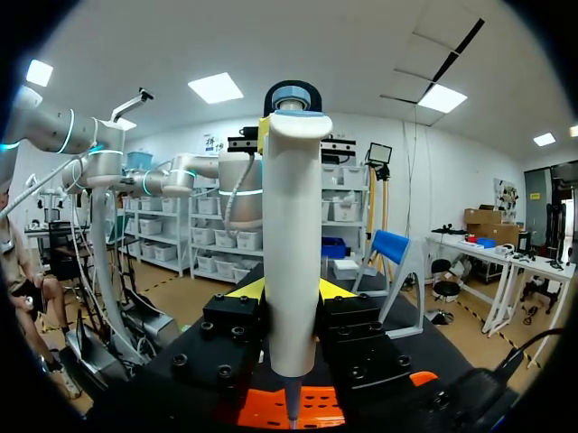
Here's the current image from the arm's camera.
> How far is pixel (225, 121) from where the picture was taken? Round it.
2.92 metres
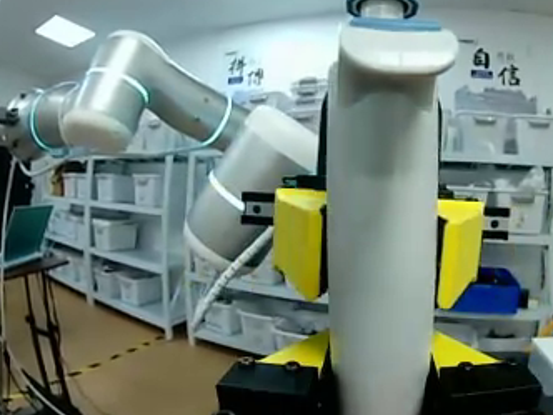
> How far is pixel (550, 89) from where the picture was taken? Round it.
1.78 metres
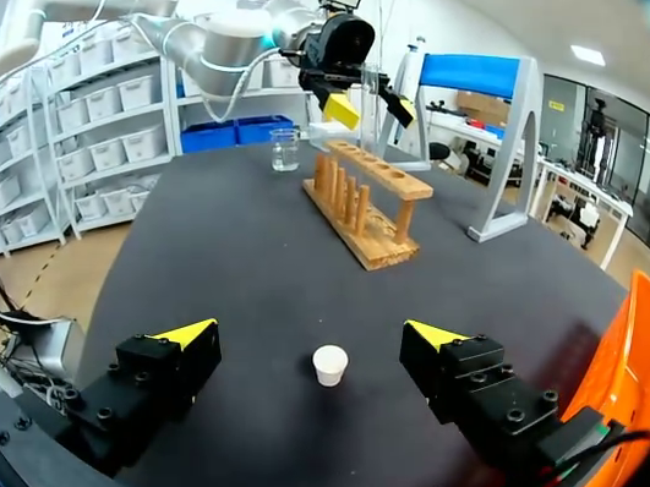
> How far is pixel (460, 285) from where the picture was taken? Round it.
0.24 metres
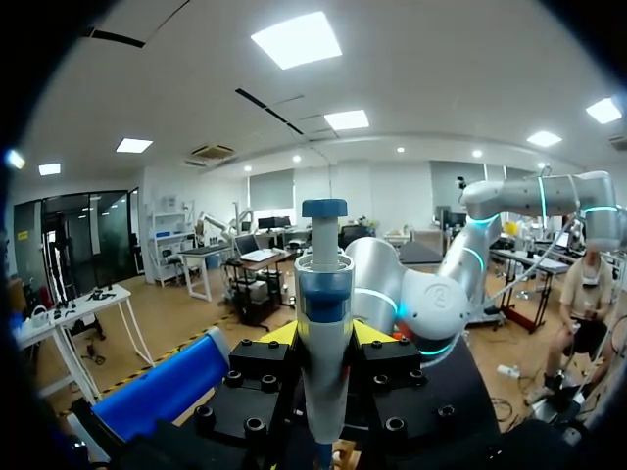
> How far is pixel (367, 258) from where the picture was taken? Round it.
0.31 metres
